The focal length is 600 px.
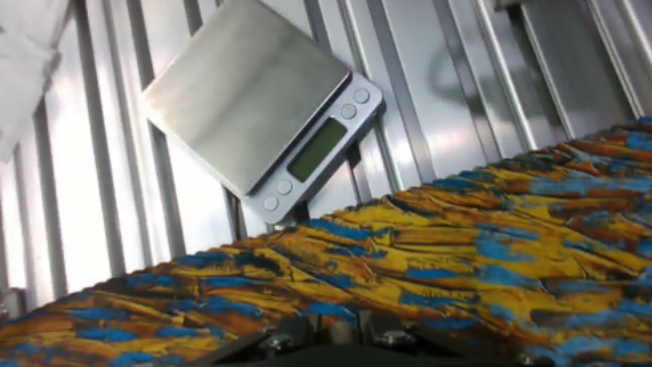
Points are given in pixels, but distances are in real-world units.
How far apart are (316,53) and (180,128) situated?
0.095 metres

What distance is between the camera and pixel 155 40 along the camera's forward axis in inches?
16.04

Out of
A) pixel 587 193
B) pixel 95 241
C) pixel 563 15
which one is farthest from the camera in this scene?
pixel 95 241

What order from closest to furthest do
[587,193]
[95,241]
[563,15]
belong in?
[587,193] → [563,15] → [95,241]

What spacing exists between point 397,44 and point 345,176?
0.090m

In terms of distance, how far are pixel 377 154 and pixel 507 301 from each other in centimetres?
11.0

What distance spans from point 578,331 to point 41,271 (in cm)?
31.9

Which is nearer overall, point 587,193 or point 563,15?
point 587,193

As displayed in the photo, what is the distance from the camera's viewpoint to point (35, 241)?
394 mm

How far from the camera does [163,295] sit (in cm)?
36.6

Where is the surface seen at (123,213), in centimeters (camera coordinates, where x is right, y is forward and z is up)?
(-12.7, 38.5, -1.9)

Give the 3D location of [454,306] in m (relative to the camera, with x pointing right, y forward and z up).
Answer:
(0.070, 0.330, -0.067)

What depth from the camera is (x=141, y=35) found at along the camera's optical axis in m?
0.411

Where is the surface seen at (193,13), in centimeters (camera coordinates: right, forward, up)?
(-8.9, 40.6, 11.5)

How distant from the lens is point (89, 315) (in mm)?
373

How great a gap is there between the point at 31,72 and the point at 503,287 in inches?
13.33

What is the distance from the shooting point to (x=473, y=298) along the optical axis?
12.96 inches

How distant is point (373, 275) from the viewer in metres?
0.343

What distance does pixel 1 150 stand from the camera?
412 millimetres

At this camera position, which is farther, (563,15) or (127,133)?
(127,133)

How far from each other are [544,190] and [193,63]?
0.225 metres

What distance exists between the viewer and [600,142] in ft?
1.089

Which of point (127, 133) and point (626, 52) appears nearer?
point (626, 52)
